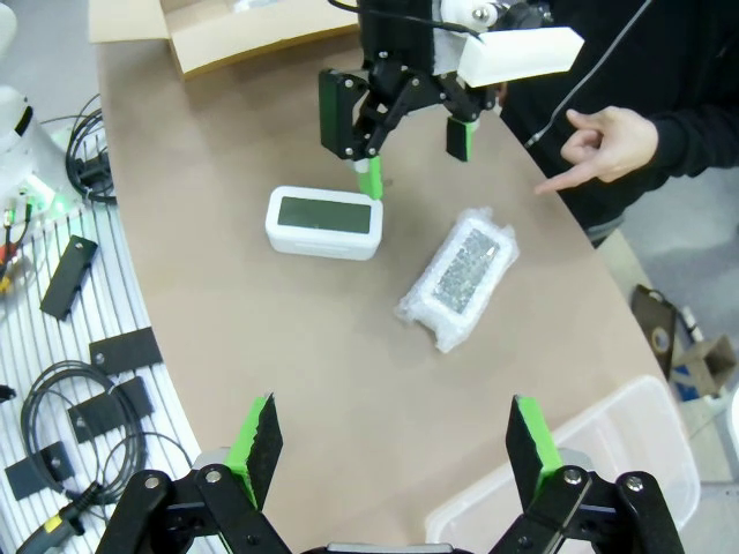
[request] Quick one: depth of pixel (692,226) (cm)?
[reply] about 181.5 centimetres
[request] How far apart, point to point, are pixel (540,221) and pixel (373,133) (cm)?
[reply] about 39.2 centimetres
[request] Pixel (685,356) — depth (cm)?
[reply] about 149.5 centimetres
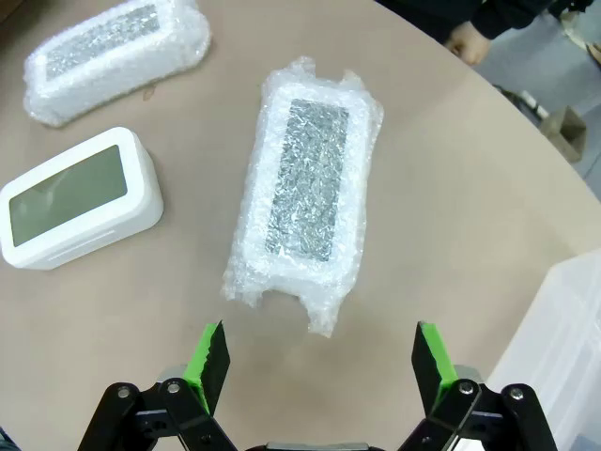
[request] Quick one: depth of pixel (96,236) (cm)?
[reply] about 21.2 centimetres
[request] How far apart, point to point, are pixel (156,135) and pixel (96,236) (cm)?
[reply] about 10.1 centimetres
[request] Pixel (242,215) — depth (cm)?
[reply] about 21.8 centimetres
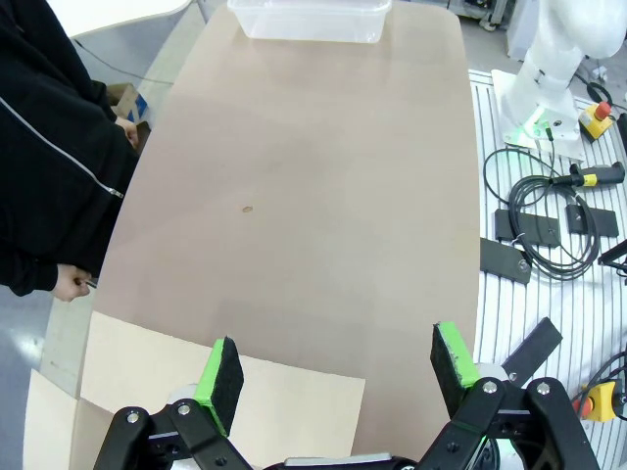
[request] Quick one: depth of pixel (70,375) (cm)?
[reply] about 136.2 centimetres
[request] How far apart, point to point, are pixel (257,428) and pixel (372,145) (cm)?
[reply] about 44.7 centimetres
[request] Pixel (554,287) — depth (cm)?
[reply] about 58.4 centimetres
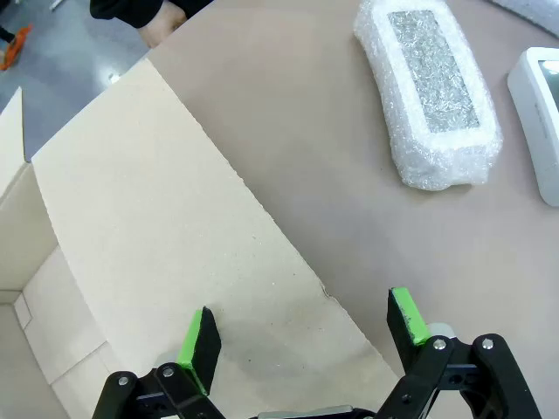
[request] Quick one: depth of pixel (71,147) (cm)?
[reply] about 17.1 centimetres
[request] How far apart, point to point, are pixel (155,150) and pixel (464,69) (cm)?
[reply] about 21.8 centimetres
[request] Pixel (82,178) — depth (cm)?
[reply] about 16.6 centimetres
